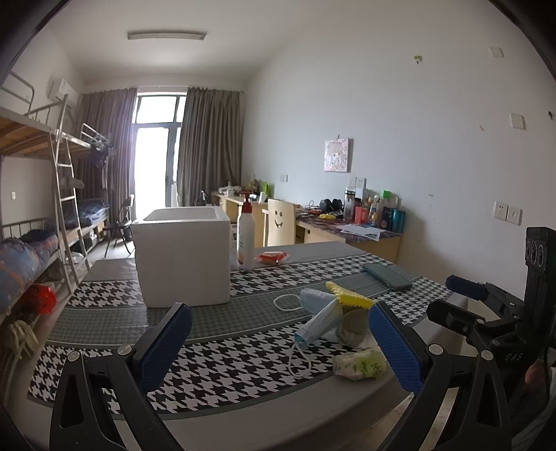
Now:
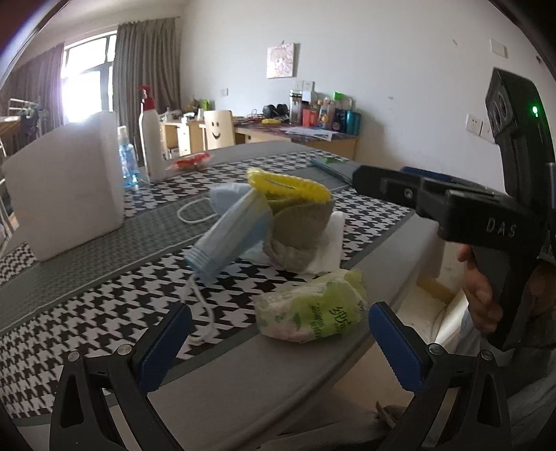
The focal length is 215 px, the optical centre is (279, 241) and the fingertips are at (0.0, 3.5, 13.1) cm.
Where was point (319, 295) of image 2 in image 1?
[366, 356]
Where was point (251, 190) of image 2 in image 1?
[336, 300]
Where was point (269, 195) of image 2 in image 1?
[343, 303]
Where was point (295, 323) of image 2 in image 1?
[354, 369]
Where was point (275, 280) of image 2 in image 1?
[341, 350]
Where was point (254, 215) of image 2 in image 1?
[334, 314]
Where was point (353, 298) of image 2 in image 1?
[384, 358]
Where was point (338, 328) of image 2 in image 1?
[374, 373]
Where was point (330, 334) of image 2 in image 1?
[370, 376]
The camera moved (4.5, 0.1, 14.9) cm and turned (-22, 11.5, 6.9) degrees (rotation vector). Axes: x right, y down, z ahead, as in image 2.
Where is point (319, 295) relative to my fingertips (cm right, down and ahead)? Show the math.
In image 1: (366, 356)
Lens distortion: too large to triangulate
Depth ≈ 13.6 cm
Right of the camera = (x - centre x) × depth / focal length = (319 - 279) × 13.6 / 215 = 2.5 cm
Down from the camera = (y - centre y) × depth / focal length = (295 - 241) × 13.6 / 215 = 3.4 cm
From the fingertips = (right, down, depth) - fingertips = (2.5, 3.4, 13.6) - (0.0, 3.5, 13.1) = (2.5, -0.1, 0.5) cm
Between the fingers? maybe
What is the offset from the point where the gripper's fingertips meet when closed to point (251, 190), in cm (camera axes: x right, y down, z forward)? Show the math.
In image 1: (336, 300)
Lens distortion: too large to triangulate
Depth ≈ 17.6 cm
Right of the camera = (x - centre x) × depth / focal length = (251 - 279) × 17.6 / 215 = -2.3 cm
Down from the camera = (y - centre y) × depth / focal length = (190 - 241) × 17.6 / 215 = -4.2 cm
From the fingertips = (right, down, depth) - fingertips = (-2.3, -4.2, 17.6) - (0.0, 3.5, 13.1) = (-2.3, -7.7, 4.5) cm
Between the fingers? no
